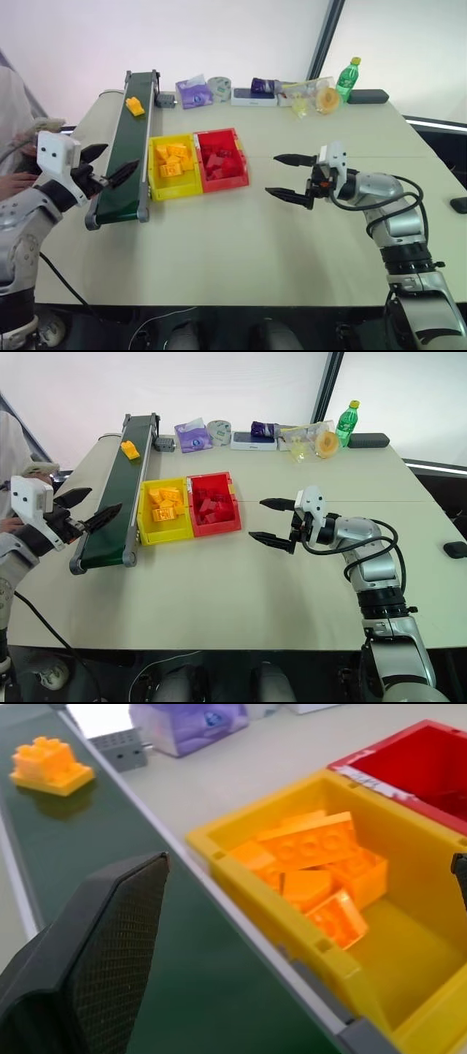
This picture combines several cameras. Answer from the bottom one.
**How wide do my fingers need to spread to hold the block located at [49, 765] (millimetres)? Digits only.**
43

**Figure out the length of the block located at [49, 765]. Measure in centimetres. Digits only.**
6.2

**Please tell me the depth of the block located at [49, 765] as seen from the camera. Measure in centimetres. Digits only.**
32.2

